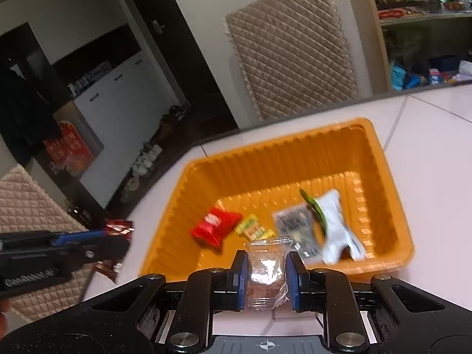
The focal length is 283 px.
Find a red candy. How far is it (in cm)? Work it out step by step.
Position in the image: (214, 227)
Opposite edges: (205, 215), (227, 233)
Span in the image = sqrt((227 - 205)^2 + (233 - 215)^2) = 28 px
Actual span ≈ 3.7 cm
Depth = focal length * actual span / span in the image = 283 * 3.7 / 28 = 37.4 cm
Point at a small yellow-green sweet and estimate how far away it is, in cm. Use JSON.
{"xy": [253, 226], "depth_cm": 35.1}
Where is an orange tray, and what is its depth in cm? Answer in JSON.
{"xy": [290, 155], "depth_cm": 38.0}
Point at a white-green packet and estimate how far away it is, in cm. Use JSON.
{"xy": [334, 222], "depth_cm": 29.6}
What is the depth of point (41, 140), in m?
1.723
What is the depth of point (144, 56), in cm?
260.0
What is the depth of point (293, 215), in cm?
32.6
